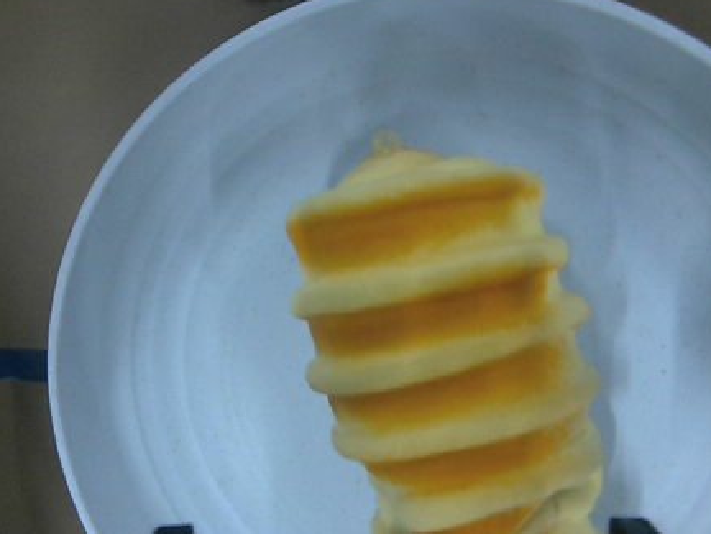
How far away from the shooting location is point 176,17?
0.201 m

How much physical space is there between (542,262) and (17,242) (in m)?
0.150

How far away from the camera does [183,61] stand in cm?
20.3

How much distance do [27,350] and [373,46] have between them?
13.7cm

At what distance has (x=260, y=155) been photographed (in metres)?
0.199

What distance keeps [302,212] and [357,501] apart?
3.66 inches

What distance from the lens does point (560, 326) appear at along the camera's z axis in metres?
0.164

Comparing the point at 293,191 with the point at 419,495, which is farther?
the point at 293,191

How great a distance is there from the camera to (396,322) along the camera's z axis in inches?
6.22

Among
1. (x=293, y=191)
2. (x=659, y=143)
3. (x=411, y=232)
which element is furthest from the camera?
(x=293, y=191)

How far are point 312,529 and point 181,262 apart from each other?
86 millimetres

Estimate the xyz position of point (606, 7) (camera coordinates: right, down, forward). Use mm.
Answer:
(52, -54, 159)

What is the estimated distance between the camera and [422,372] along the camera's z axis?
0.515 ft

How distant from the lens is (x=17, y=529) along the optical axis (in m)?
0.240

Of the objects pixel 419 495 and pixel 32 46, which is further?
pixel 32 46

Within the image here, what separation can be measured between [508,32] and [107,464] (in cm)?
15.2

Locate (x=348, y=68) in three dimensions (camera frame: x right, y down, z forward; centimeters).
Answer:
(-0.2, -4.8, 18.5)

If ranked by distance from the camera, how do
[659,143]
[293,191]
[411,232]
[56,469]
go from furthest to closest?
[56,469]
[293,191]
[659,143]
[411,232]

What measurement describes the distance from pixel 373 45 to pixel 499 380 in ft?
0.270

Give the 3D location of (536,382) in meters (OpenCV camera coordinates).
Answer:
(0.038, 0.024, 0.160)

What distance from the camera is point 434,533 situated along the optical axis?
0.165 meters

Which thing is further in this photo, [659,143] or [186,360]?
[186,360]

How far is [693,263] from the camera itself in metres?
0.188
